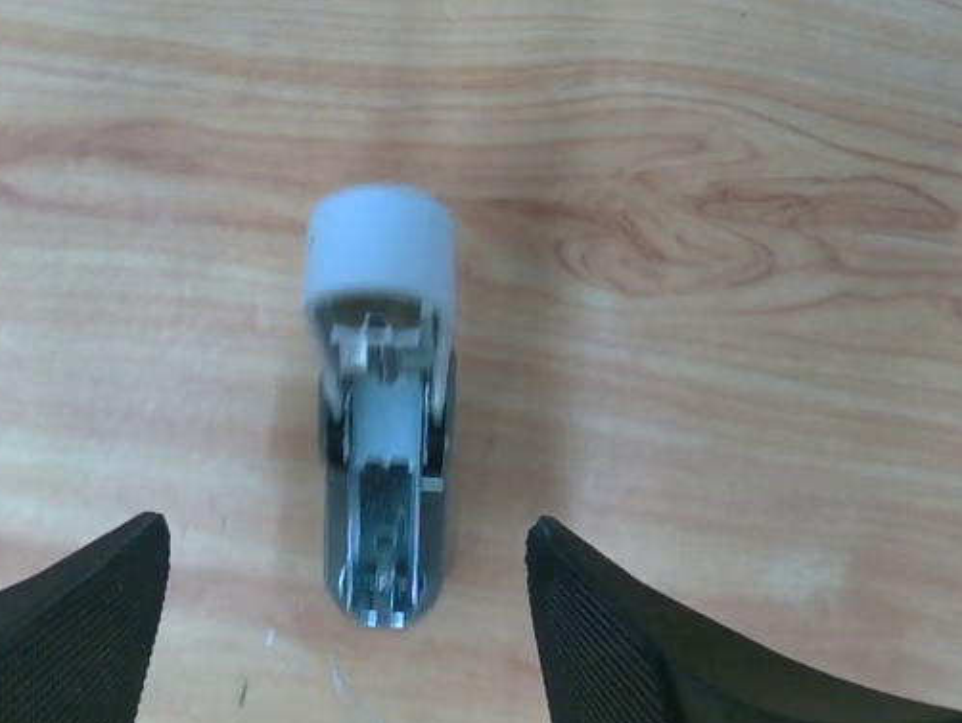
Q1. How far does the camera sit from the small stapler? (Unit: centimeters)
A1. 11.2 cm

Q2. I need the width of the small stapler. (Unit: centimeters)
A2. 2.7 cm

